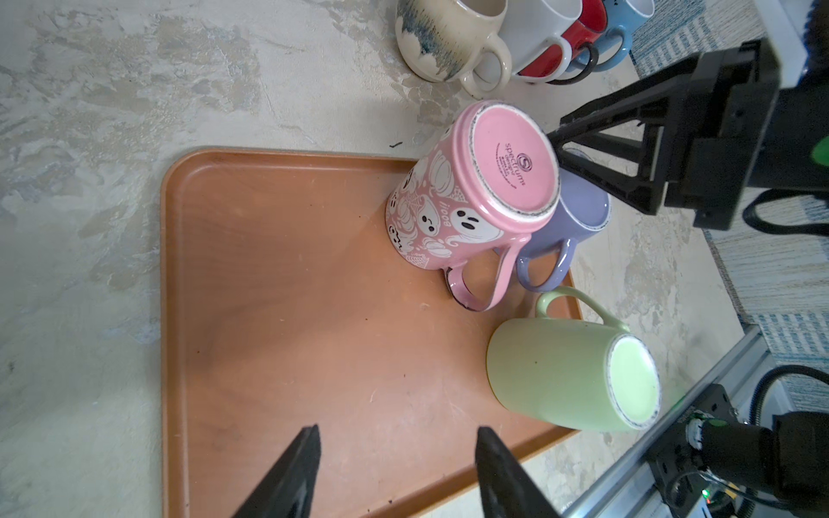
If the orange-brown plastic tray @ <309, 331> were picked up and set down at the pink ghost-print mug @ <476, 195>, it would have traveled across the image to the right.
The green mug @ <571, 373>, as compared with the orange-brown plastic tray @ <309, 331>, is found further to the right in the image.
The orange-brown plastic tray @ <309, 331> is the target; the vertical direction the pink ghost-print mug @ <476, 195> needs to travel in the image is down.
